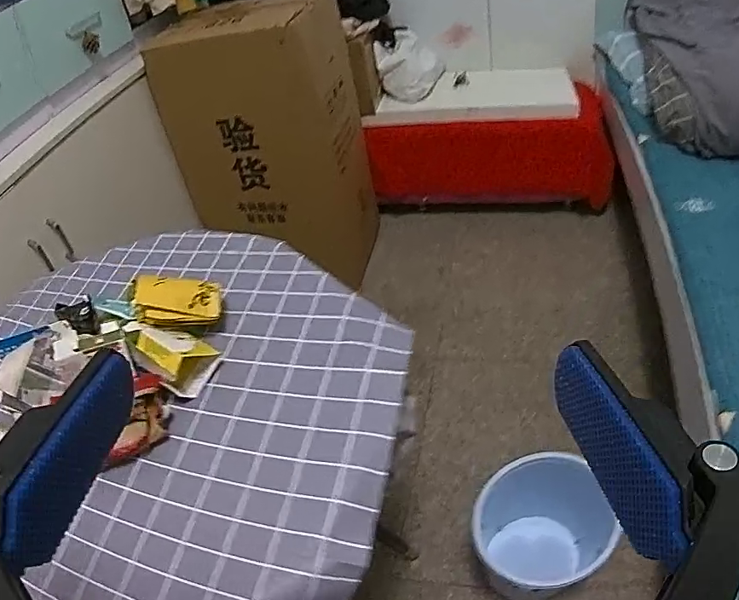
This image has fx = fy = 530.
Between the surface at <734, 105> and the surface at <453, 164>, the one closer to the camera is the surface at <734, 105>.
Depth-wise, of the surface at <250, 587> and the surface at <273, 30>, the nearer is the surface at <250, 587>.
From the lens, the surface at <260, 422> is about 47cm away.
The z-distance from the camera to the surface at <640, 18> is 125cm.
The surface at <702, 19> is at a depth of 107cm.
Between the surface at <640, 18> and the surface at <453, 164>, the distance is 76cm.
